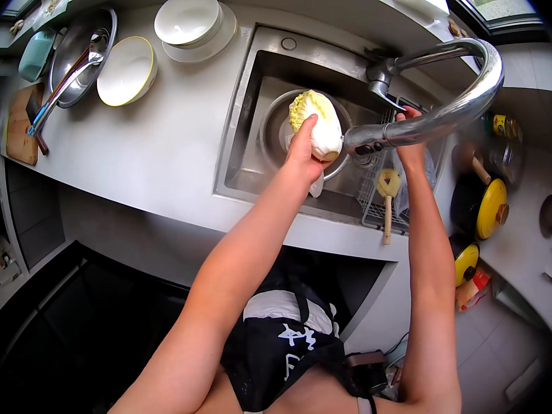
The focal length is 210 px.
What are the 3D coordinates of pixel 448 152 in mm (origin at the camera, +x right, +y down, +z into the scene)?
(562, -168, 504)

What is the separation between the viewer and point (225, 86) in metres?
0.425

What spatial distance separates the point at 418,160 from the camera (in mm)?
335

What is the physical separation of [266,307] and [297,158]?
333 millimetres

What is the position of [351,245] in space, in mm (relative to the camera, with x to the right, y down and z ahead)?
(210, 110, 565)

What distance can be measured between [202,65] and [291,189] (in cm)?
36.4

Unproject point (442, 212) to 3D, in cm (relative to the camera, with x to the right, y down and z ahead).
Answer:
(58.0, 2.5, 57.0)

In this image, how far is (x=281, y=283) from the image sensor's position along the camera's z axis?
555mm

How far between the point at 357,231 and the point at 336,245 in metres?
0.073

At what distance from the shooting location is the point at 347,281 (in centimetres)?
109.4

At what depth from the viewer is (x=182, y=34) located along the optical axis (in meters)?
0.276

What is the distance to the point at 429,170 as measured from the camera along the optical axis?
522mm

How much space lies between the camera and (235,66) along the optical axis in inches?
15.99

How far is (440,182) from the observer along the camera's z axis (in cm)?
53.2

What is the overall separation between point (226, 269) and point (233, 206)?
0.269m

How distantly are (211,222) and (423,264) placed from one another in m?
0.485

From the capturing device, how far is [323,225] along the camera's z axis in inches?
21.58
